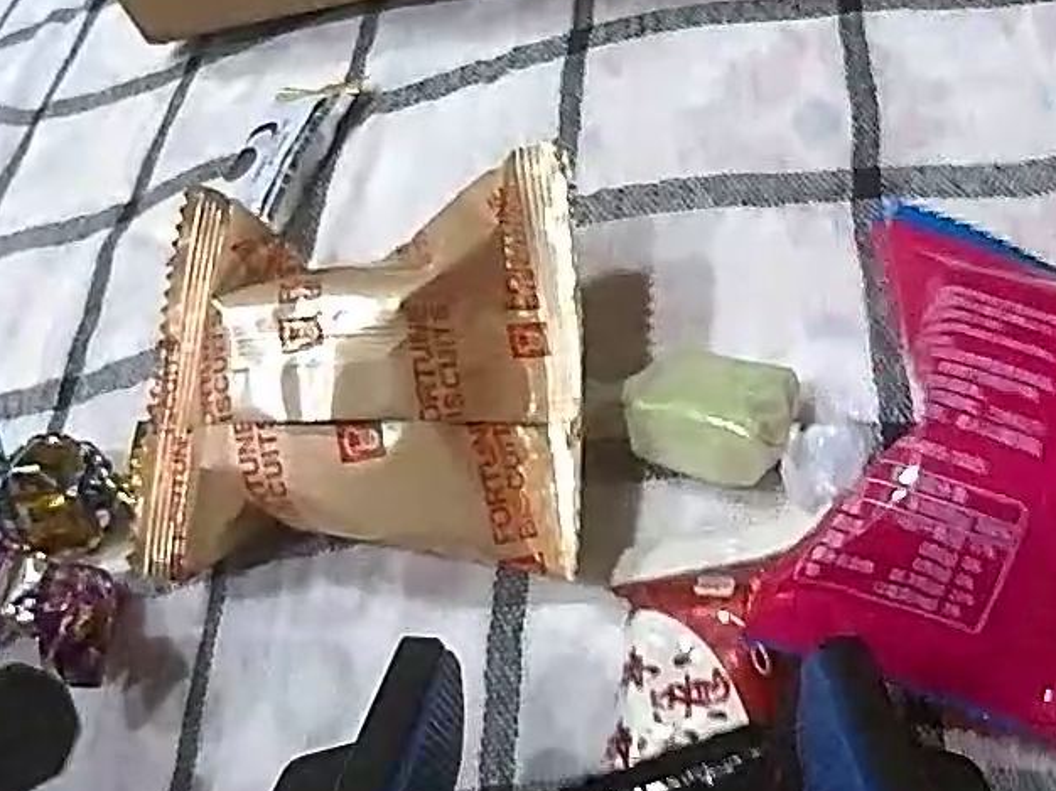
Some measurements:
If the arms must not cross, with one working from the image's left and the other from its right, which object goes to the right arm, the biscuit packets at (380, 405) or the pink packet at (1038, 506)?
Answer:
the pink packet
Would you be wrong to say the green candy at (709, 414) is in neither the centre nor the left of the picture?
Answer:
no
Slicing the image top to bottom at a point between the green candy at (709, 414) and the biscuit packets at (380, 405), would the biscuit packets at (380, 405) be in the left or right half?
Answer:
left
Sorting detections by x ascending, would the pink packet at (1038, 506) come before or after an object sitting exactly at the image centre?
Answer:
after
